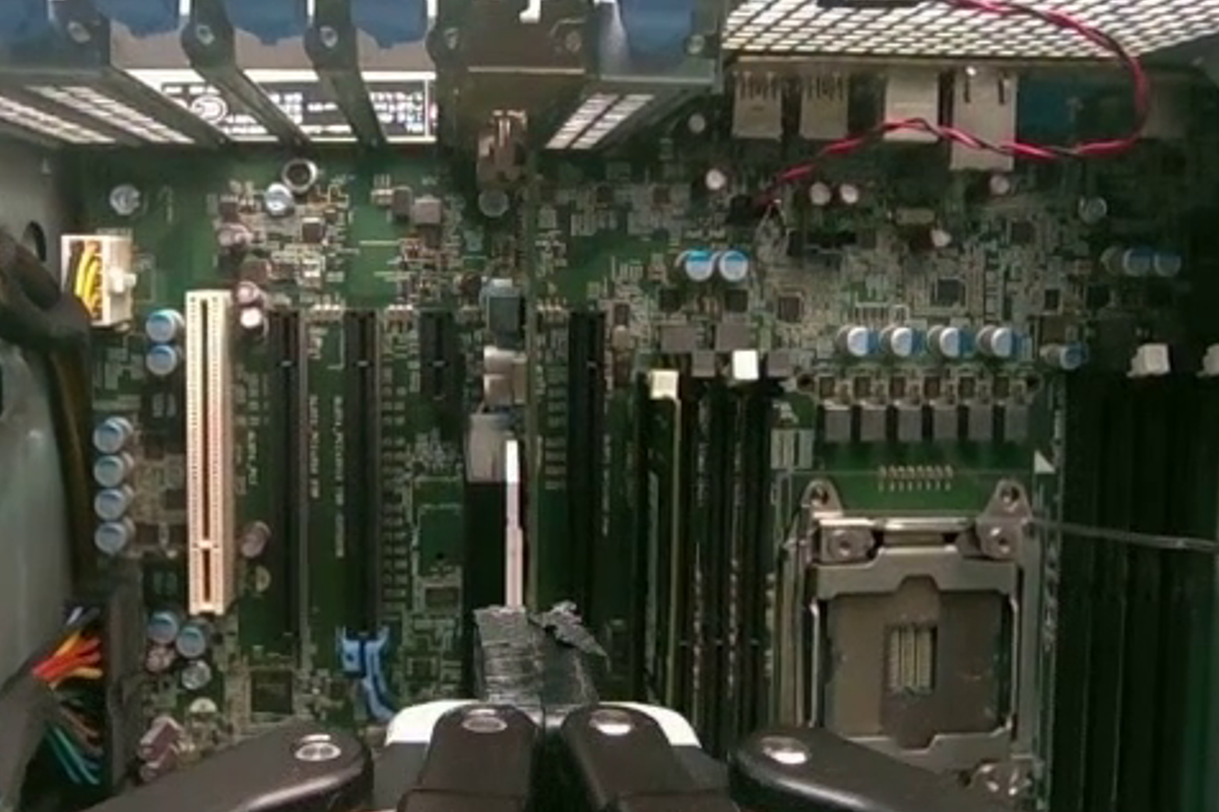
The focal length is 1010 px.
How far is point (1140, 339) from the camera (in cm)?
28.5
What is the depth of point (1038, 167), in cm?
28.3
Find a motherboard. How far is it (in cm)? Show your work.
Position in the image: (708, 382)
Edges: (99, 412), (1066, 437)
Span in the image = √((1066 − 99)² + (437 − 412)²) = 967 px
Physical span ≈ 27.3 cm
Distance from the camera = focal length × physical span / span in the image = 1010 × 27.3 / 967 = 28.5 cm
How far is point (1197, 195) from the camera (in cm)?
28.6
